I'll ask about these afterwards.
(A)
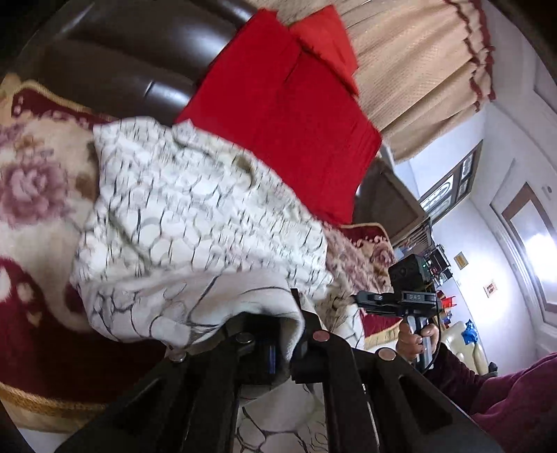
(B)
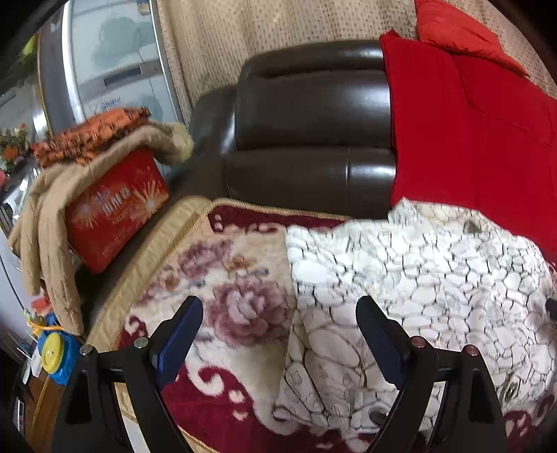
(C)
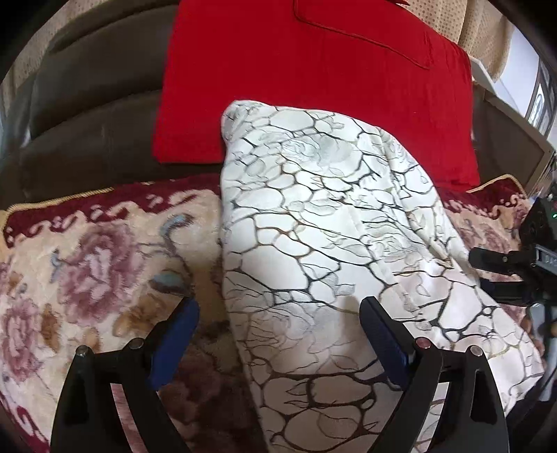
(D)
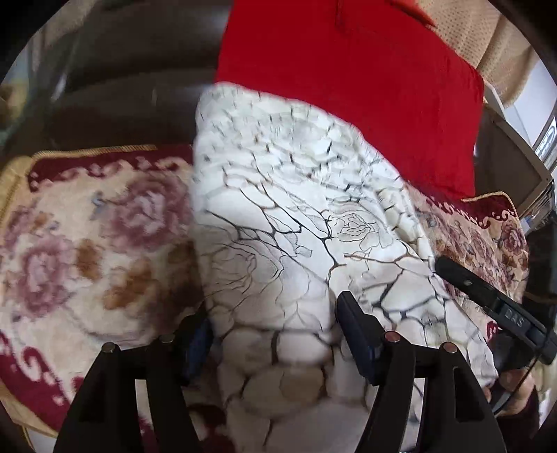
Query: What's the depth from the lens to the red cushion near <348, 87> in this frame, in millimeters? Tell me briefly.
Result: Looks like 359 mm.
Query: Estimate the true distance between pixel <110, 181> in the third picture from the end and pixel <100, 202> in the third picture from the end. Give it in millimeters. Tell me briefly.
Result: Around 45 mm.
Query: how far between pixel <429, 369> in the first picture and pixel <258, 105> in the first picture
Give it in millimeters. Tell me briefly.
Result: They're about 701 mm apart.
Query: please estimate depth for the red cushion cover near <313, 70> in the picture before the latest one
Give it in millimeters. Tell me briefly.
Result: Maybe 298 mm.
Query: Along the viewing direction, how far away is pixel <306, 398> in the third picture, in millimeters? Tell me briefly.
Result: Approximately 82 mm.
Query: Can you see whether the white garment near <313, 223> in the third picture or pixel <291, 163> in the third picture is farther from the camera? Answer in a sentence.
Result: Pixel <291, 163> in the third picture is the more distant one.
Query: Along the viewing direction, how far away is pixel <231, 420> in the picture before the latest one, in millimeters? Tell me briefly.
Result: That's 108 mm.
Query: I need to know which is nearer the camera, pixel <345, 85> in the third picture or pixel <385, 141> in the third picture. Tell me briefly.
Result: Going with pixel <385, 141> in the third picture.
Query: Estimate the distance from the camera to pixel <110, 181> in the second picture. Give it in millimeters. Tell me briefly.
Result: Somewhere near 304 mm.
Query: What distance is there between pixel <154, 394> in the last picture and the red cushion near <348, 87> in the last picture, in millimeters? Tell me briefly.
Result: My estimate is 530 mm.
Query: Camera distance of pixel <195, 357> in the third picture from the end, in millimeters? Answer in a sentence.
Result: The camera is 252 mm from pixel <195, 357> in the third picture from the end.
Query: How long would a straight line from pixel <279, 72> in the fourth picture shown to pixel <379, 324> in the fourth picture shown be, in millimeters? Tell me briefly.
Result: ~436 mm
